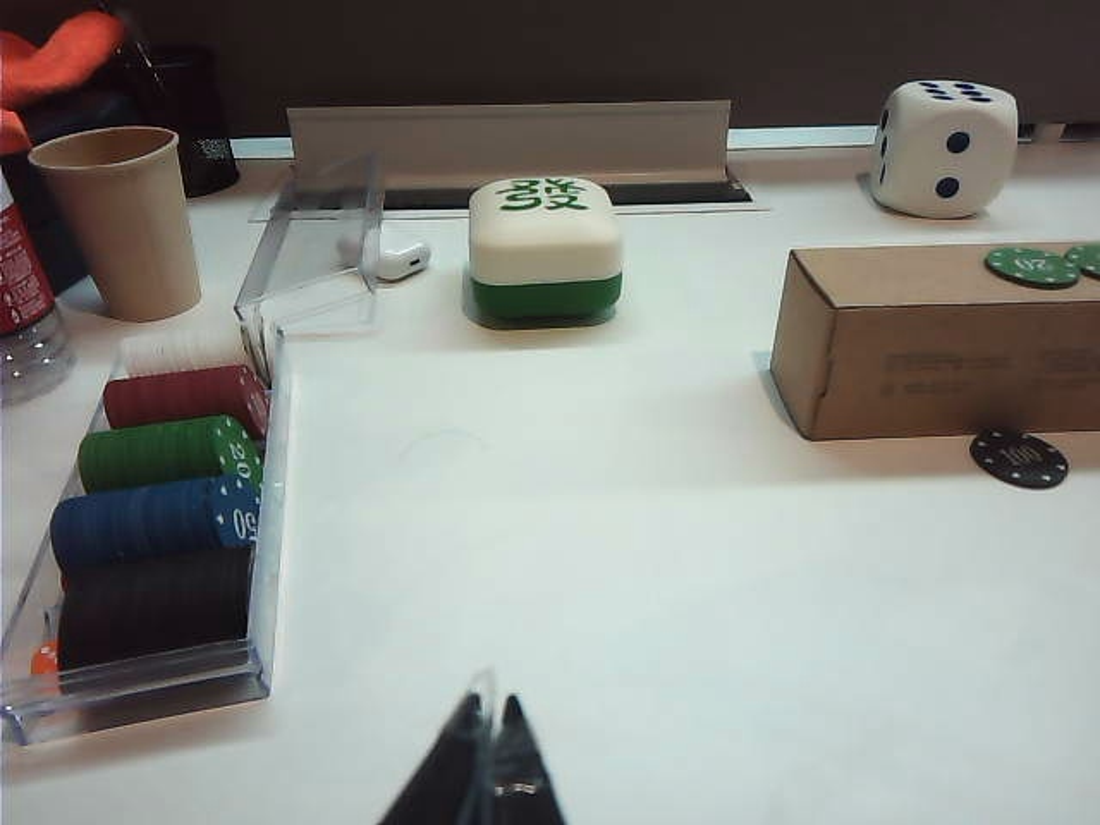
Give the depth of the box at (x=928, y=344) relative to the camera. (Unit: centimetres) 33.2 cm.
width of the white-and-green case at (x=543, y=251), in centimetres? 8.3 cm.
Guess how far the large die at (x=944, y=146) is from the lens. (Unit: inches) 21.6 in.
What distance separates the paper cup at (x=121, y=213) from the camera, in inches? 16.3 in.
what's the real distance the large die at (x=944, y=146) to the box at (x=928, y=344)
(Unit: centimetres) 29.1 cm.
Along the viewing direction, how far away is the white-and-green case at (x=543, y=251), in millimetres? 416 mm.
